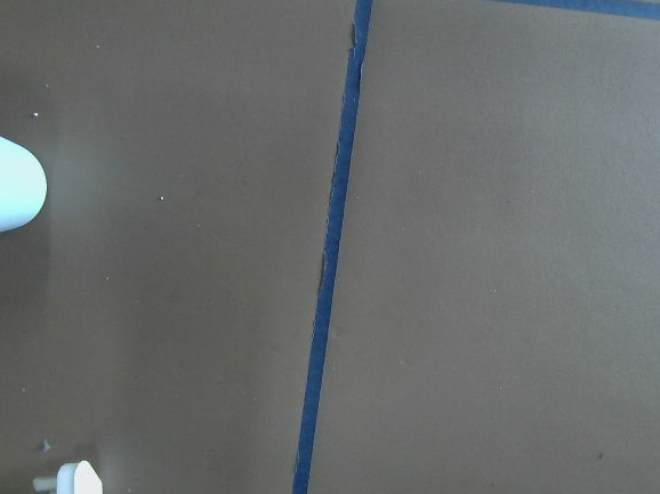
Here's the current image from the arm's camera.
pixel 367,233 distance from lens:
34.4 centimeters
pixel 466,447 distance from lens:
35.1 centimeters
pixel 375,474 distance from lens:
35.3 centimeters
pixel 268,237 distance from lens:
34.6 centimeters
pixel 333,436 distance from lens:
35.3 centimeters
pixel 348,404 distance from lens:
35.1 centimeters
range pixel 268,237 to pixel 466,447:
19.1 centimeters
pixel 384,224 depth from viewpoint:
34.4 centimeters
